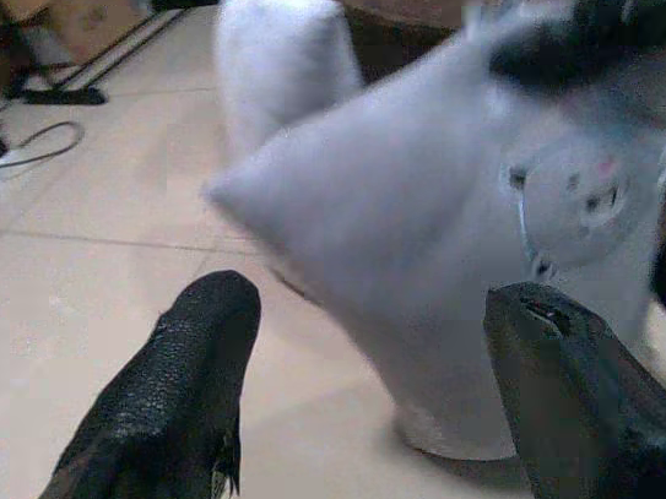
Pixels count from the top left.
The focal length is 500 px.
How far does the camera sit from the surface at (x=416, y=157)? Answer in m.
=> 0.266 metres
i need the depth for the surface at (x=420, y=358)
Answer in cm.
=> 34.3 centimetres
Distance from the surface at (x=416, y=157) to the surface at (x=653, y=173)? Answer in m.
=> 0.140 metres
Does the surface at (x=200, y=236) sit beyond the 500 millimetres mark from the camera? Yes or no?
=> yes
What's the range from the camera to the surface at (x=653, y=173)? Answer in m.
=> 0.286 metres
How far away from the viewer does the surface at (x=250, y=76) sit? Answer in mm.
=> 544 millimetres
